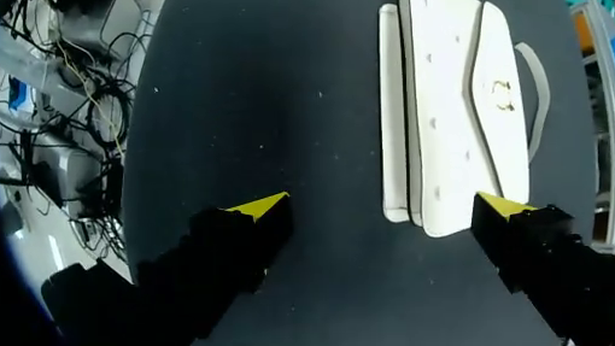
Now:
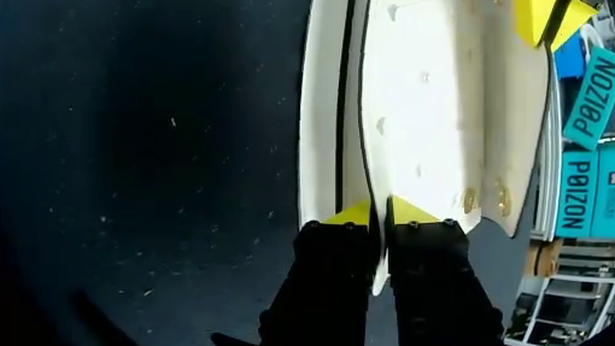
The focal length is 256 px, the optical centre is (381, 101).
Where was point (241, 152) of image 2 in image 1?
[360, 111]
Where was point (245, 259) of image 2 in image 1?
[353, 179]
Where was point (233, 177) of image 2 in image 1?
[354, 125]
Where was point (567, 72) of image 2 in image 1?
out of view
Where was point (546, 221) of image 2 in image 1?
out of view
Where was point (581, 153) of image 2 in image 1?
out of view
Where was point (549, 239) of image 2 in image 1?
out of view
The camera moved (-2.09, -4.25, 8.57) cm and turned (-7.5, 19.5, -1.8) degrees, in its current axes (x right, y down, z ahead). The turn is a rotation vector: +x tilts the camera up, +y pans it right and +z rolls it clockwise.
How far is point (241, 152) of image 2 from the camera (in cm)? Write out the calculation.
Same point in image 1: (360, 111)
Lens distortion: too large to triangulate
Depth by eye ≈ 10.2 cm
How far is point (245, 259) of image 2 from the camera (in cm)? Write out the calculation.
Same point in image 1: (353, 179)
Lens distortion: too large to triangulate
Depth by eye ≈ 9.3 cm
